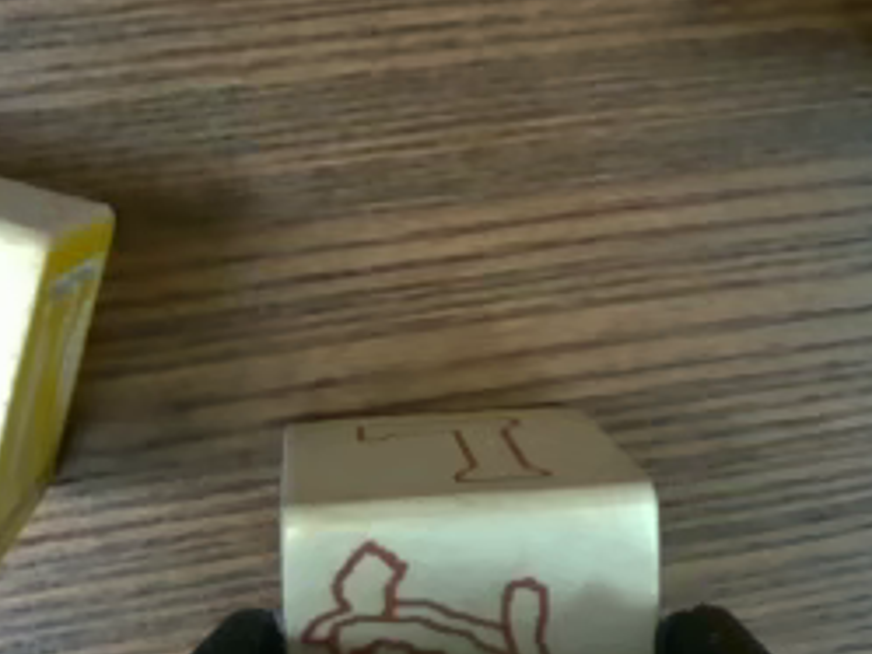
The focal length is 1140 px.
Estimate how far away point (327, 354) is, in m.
0.118
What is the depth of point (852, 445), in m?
0.127
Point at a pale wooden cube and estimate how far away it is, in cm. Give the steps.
Pixel: (471, 540)
Edges: (289, 637), (656, 618)
Size in pixels = √((656 - 289)² + (637 - 618)²) = 367 px
Real size ≈ 2.9 cm
Depth = focal length × real size / size in pixels = 1140 × 2.9 / 367 = 9.0 cm
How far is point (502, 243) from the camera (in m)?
0.119
